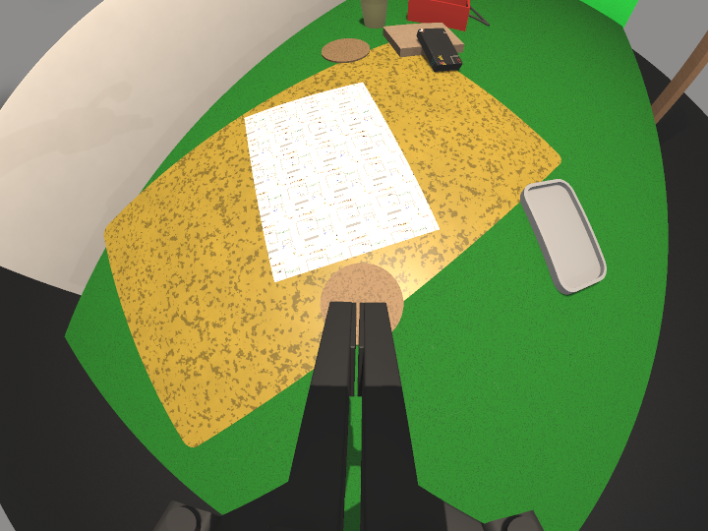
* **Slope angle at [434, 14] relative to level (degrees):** 90°
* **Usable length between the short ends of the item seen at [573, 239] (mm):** 148 millimetres
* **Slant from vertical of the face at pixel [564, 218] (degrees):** 90°
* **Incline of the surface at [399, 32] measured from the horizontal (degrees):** 0°
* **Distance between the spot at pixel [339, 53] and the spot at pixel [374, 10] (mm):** 140 millimetres
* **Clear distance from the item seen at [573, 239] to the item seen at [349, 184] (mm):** 129 millimetres
